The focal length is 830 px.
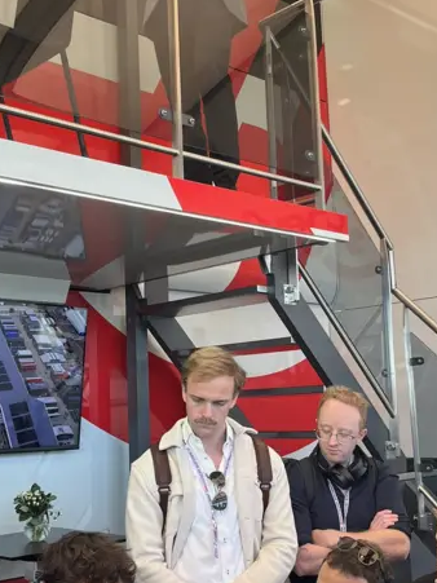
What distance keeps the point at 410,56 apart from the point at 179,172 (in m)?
4.16

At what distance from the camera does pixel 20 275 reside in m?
4.56

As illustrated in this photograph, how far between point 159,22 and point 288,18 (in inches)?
31.6

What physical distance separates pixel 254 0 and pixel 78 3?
3.17 ft

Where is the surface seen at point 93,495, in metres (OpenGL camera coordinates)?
(-0.74, -1.21, -4.89)

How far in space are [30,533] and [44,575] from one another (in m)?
2.00

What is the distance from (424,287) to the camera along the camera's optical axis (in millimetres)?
6463

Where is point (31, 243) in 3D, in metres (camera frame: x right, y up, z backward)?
(-0.85, 0.22, -3.73)

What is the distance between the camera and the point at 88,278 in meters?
4.72

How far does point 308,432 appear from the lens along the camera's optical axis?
4383mm

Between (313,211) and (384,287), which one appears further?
(384,287)

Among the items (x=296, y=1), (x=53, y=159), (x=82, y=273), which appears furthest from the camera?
(x=82, y=273)

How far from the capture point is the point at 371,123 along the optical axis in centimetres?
699

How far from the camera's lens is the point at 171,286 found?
506 centimetres

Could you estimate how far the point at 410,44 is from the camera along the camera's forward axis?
22.1 ft

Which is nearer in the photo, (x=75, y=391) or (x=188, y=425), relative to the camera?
(x=188, y=425)

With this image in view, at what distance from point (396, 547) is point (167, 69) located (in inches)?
78.3

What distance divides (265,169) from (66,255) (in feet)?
3.54

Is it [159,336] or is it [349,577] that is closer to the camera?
[349,577]

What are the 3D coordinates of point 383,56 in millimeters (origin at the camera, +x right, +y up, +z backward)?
(1360, 1947, -6929)

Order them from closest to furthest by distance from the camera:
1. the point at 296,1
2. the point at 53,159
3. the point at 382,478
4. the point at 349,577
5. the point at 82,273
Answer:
the point at 349,577 < the point at 53,159 < the point at 382,478 < the point at 296,1 < the point at 82,273

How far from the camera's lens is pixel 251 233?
11.8 ft

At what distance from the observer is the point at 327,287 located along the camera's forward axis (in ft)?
15.5
